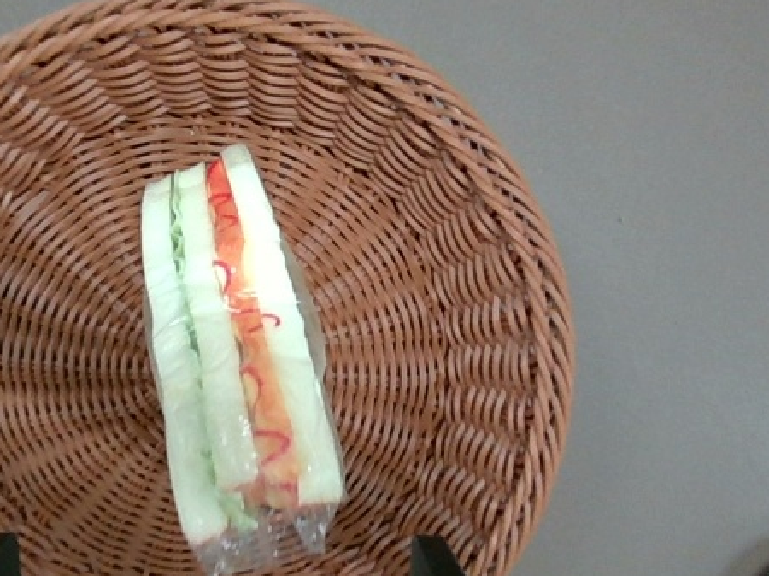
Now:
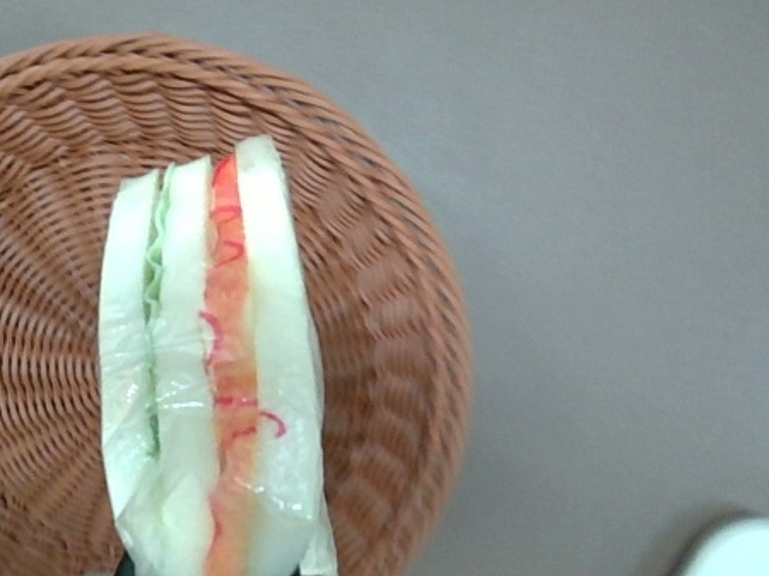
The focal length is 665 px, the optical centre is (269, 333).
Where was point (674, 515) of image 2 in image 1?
[747, 546]
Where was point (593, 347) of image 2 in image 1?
[673, 365]
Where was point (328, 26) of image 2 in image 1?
[417, 7]
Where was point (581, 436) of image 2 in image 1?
[656, 459]
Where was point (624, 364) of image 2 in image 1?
[704, 384]
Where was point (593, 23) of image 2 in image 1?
[692, 23]
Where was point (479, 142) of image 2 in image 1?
[568, 141]
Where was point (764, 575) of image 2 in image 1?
out of view
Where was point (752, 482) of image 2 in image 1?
out of view
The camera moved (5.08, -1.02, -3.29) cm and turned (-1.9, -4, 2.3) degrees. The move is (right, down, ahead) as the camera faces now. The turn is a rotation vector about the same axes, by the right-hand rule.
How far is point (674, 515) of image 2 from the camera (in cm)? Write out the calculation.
Match in image 1: (747, 546)
Lens distortion: small
With the camera's turn undone = (747, 546) rotated by (1.9, 4, -2.3) degrees = (824, 512)
Parallax in x = 824 − 674 = 150 px
Pixels from centre = 824 − 269 = 555 px
Depth = (focal length × move right − pixels from centre × move ahead) ÷ parallax = (665 × 5.08 − 555 × (-3.29)) ÷ 150 = (3378.2 − (-1825.95)) ÷ 150 = 5204.15 ÷ 150 = 34.7 cm
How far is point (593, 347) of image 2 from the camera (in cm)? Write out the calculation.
Match in image 1: (673, 365)
Lens distortion: small
With the camera's turn undone = (673, 365) rotated by (1.9, 4, -2.3) degrees = (740, 326)
Parallax in x = 740 − 593 = 147 px
Pixels from centre = 740 − 269 = 471 px
Depth = (focal length × move right − pixels from centre × move ahead) ÷ parallax = (665 × 5.08 − 471 × (-3.29)) ÷ 147 = (3378.2 − (-1549.59)) ÷ 147 = 4927.79 ÷ 147 = 33.5 cm
